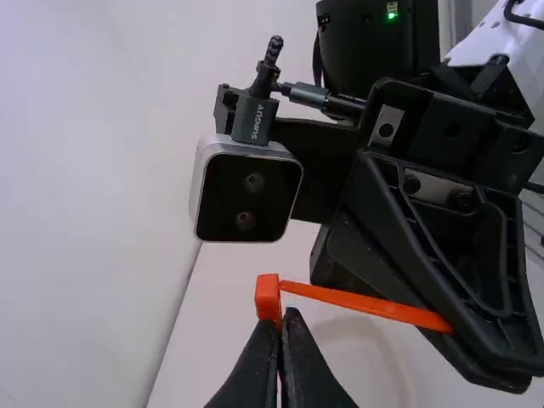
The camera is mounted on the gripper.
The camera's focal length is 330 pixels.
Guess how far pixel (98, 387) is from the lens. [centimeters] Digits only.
45.9

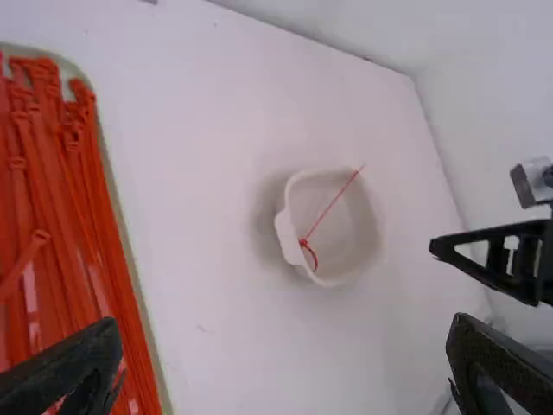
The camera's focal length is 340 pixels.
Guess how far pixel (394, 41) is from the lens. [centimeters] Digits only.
72.8

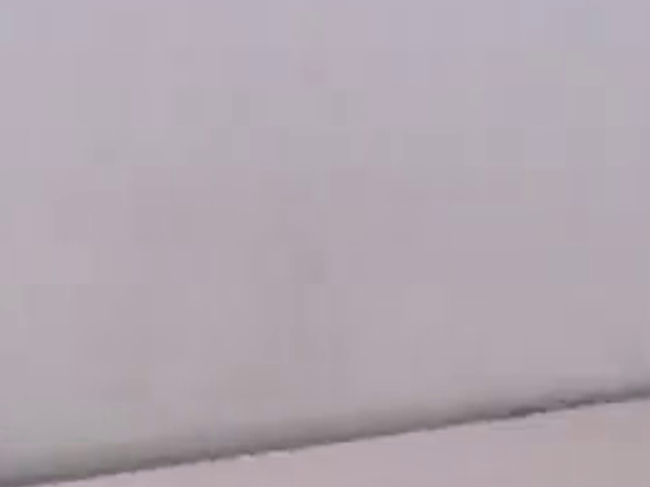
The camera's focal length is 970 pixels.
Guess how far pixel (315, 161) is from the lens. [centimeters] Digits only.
53.3

